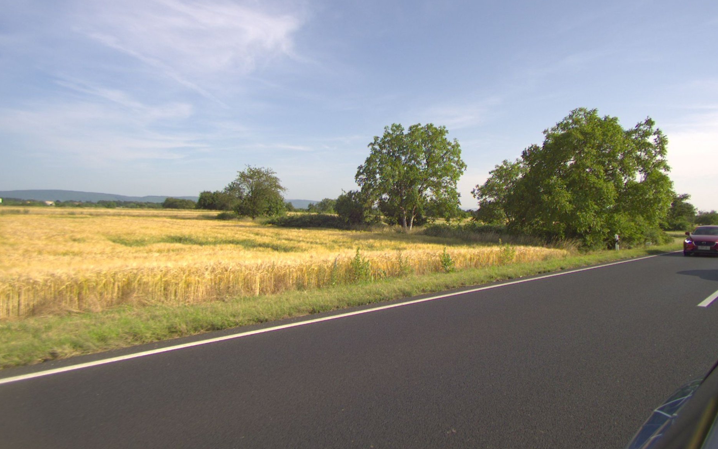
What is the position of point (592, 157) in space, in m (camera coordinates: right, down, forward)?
(13.98, -3.85, 22.93)

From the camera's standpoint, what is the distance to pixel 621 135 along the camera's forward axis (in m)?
23.7

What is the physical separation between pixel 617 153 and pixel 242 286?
26.2 meters

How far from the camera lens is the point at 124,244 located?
1860 centimetres

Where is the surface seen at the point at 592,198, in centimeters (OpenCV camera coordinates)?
(1372, -146, 2259)

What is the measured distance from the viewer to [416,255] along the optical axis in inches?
537

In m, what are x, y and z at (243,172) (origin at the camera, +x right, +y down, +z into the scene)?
(-17.64, -7.67, 58.37)

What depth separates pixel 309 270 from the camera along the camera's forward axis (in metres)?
10.0

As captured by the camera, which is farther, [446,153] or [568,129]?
[446,153]

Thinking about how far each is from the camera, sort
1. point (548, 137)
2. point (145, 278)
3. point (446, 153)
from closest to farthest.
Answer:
point (145, 278)
point (548, 137)
point (446, 153)

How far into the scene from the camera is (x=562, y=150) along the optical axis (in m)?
24.4

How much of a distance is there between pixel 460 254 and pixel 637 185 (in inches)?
676

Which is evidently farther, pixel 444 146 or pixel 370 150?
pixel 370 150

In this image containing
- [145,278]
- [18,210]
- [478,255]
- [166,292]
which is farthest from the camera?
[18,210]

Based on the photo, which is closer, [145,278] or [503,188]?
[145,278]

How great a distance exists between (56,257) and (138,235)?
13478 mm

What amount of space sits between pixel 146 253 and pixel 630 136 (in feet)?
95.9

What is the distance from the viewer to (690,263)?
1416cm

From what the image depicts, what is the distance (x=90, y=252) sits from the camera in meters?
15.2

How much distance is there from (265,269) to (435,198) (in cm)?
3263

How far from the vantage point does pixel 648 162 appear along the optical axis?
81.8 ft

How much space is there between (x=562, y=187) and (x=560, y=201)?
0.92 metres

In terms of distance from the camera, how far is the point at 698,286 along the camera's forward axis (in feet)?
29.9
